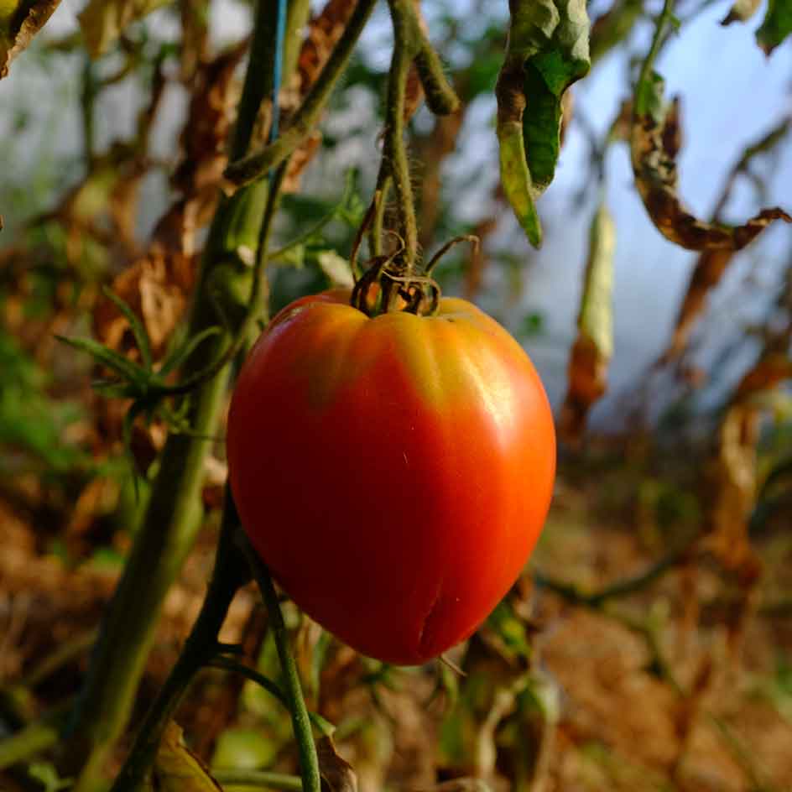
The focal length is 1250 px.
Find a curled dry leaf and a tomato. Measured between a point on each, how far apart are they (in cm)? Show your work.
Curled dry leaf: pixel (592, 330), depth ≈ 38.6 cm
Tomato: pixel (391, 469), depth ≈ 27.2 cm
Difference in the image plane ≈ 7.2 cm
Depth difference = 38.6 - 27.2 = 11.4 cm
Total distance = √(difference in the image plane² + depth difference²) = √(7.2² + 11.4²) = 13.5 cm
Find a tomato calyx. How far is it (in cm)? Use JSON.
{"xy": [397, 278], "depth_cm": 28.2}
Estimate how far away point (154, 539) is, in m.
0.363
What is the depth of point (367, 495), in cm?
27.2
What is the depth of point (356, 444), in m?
0.271
